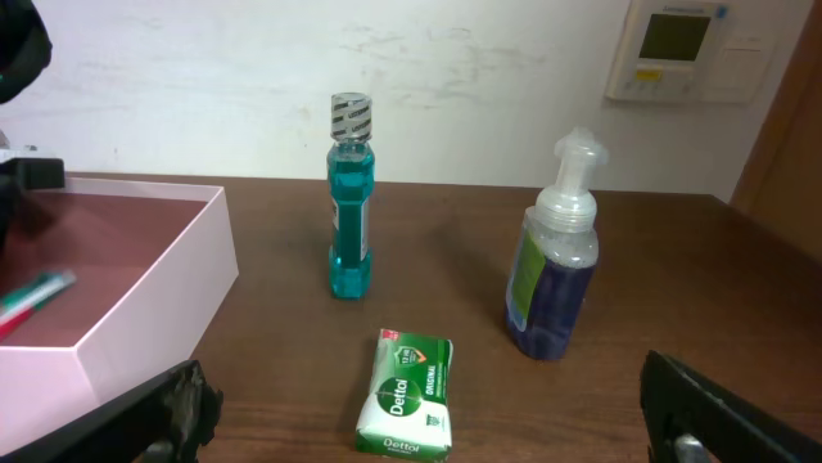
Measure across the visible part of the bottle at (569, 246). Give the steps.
True size ≈ 5.5 cm
Endpoints: (521, 234), (597, 253)
Size in the image = sqrt((597 - 521)^2 + (253 - 234)^2) = 78 px
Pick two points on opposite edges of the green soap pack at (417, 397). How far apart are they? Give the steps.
True size ≈ 4.8 cm
Endpoints: (370, 390), (446, 402)
Size in the image = sqrt((446 - 370)^2 + (402 - 390)^2) = 77 px
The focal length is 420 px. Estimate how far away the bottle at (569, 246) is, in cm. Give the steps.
Depth = focal length * true size / size in the image = 420 * 5.5 / 78 = 29.6 cm
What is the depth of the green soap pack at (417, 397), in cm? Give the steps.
Depth = focal length * true size / size in the image = 420 * 4.8 / 77 = 26.2 cm
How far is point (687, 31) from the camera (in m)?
0.534
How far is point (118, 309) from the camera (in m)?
0.223
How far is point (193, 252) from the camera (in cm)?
30.8
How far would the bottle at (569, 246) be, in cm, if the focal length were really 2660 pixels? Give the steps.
Depth = focal length * true size / size in the image = 2660 * 5.5 / 78 = 187.6 cm
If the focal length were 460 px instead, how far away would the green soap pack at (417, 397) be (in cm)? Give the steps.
Depth = focal length * true size / size in the image = 460 * 4.8 / 77 = 28.7 cm
